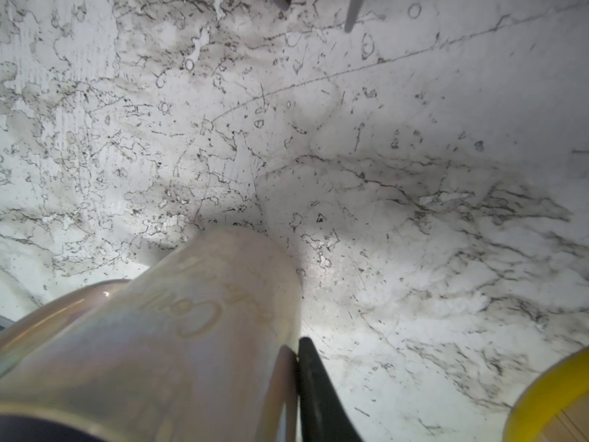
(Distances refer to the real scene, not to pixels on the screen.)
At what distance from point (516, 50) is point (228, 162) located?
5.75 inches

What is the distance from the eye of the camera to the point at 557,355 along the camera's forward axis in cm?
15.6

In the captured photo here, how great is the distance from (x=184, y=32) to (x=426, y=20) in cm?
12.1

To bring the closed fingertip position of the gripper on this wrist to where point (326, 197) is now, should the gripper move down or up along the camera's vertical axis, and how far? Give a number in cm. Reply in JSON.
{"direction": "up", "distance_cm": 6.1}

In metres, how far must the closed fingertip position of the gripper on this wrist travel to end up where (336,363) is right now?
0.096

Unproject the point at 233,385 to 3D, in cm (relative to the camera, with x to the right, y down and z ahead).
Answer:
(-1.8, 4.4, 7.1)

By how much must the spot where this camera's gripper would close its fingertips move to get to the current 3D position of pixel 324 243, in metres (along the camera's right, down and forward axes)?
(0.026, -0.036, 0.055)

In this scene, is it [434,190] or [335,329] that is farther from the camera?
[335,329]

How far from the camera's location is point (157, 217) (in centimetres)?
15.8

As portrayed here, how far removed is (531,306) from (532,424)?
0.061 metres

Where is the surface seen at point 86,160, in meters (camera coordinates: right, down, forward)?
(-0.140, -0.038, 0.152)

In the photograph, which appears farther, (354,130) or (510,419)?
(510,419)

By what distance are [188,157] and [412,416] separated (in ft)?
0.713

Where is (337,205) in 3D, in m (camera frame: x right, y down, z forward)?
(0.024, -0.008, 0.145)

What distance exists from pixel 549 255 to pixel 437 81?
4.01 inches

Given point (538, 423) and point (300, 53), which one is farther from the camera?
point (538, 423)

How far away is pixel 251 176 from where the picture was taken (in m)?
0.145

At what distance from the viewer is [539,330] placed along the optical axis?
0.153m

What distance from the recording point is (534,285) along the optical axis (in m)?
0.147

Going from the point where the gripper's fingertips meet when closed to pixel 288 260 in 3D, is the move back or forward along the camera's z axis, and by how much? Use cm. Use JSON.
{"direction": "forward", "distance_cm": 5.8}

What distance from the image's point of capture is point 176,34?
126 millimetres

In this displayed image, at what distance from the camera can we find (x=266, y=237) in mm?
154

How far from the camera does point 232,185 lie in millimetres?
147

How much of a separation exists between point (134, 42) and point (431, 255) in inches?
7.95

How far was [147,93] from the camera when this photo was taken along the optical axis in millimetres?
137
